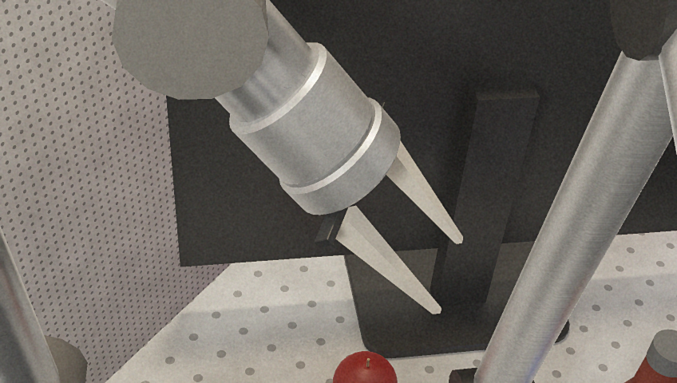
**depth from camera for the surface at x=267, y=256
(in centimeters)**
89.6 cm

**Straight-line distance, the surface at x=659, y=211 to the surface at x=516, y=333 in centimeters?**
37.8 cm

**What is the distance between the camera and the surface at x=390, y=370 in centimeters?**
83.9 cm

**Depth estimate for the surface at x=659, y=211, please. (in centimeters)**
94.2 cm

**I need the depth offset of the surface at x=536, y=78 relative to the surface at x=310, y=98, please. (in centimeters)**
29.8 cm

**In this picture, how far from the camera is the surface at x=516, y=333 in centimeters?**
63.7 cm

